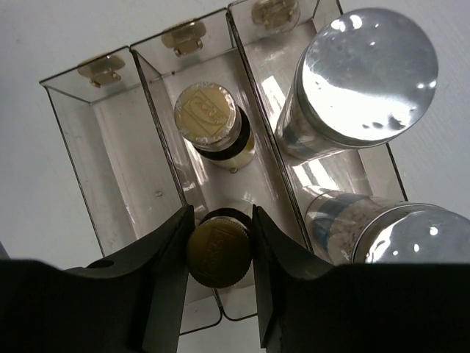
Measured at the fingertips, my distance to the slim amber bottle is 3.8 cm.
